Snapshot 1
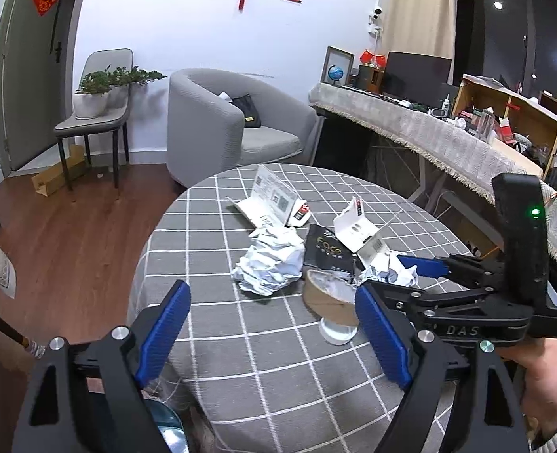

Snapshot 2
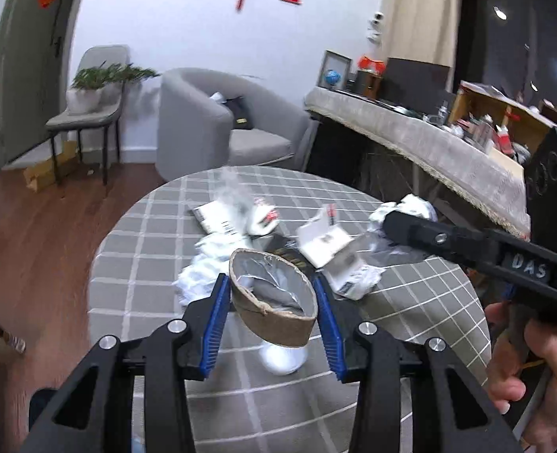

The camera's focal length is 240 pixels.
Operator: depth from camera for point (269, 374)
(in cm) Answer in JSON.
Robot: {"result_cm": 14.5}
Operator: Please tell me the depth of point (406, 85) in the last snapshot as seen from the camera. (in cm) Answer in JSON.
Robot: {"result_cm": 124.5}
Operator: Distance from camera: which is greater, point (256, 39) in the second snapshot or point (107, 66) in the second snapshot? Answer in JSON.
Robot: {"result": "point (256, 39) in the second snapshot"}
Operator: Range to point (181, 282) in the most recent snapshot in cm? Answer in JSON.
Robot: {"result_cm": 16.9}
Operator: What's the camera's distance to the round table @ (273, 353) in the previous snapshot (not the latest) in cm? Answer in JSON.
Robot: {"result_cm": 16.1}
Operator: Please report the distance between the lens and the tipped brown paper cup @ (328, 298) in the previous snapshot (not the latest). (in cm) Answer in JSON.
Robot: {"result_cm": 18.0}
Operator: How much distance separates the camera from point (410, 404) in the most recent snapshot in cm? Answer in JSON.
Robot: {"result_cm": 13.2}
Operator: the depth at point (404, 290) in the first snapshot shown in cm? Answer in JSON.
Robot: {"result_cm": 15.0}
